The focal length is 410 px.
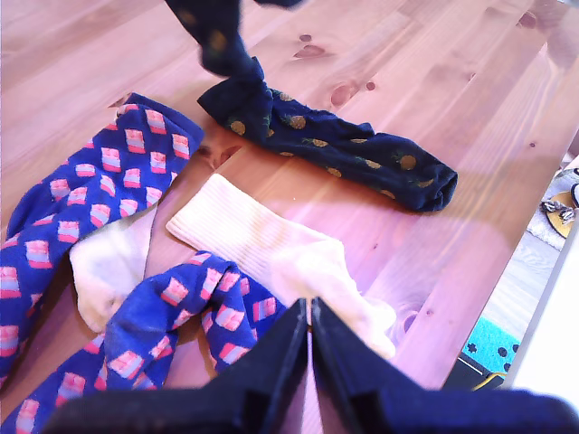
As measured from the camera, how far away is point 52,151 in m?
0.40

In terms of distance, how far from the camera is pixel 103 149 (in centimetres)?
36.8

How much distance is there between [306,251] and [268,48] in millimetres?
285

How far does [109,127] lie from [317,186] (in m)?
0.20

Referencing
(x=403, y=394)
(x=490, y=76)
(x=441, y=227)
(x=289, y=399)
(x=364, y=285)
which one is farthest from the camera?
(x=490, y=76)

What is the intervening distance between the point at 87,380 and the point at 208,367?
8.2cm

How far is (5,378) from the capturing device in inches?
11.12

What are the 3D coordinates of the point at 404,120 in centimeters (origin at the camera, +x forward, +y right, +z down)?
(45.8, 12.2, -11.3)

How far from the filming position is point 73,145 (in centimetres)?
40.5

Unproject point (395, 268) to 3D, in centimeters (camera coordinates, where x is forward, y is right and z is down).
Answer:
(36.5, 8.9, 4.1)

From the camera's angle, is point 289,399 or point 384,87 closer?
point 289,399

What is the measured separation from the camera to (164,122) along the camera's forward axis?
1.233 ft

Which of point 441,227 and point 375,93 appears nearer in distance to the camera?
point 441,227

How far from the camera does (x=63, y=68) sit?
457mm

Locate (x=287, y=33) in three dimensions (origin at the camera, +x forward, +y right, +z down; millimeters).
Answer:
(518, -11, -237)

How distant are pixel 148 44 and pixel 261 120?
193 millimetres

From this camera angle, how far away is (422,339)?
0.33 metres

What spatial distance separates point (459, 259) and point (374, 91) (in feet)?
0.72

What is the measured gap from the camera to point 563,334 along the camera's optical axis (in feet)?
1.10

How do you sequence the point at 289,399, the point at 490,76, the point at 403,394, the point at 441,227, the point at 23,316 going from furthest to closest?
the point at 490,76
the point at 441,227
the point at 23,316
the point at 289,399
the point at 403,394

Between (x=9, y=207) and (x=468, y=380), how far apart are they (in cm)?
41.6

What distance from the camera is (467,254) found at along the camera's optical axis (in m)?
0.38
